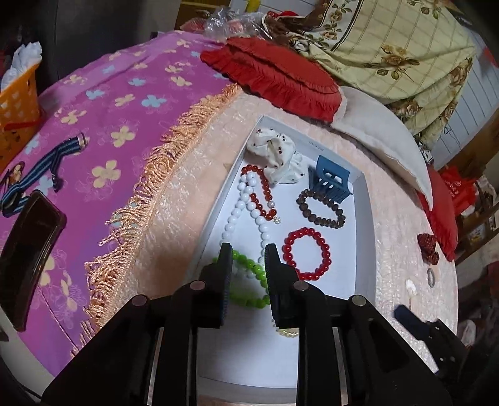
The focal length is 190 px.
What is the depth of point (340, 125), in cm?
37.9
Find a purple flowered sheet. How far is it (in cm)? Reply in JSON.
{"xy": [125, 99], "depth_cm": 24.7}
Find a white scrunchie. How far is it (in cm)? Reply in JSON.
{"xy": [286, 166], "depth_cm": 21.5}
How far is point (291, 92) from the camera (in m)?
0.34
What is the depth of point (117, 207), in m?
0.17
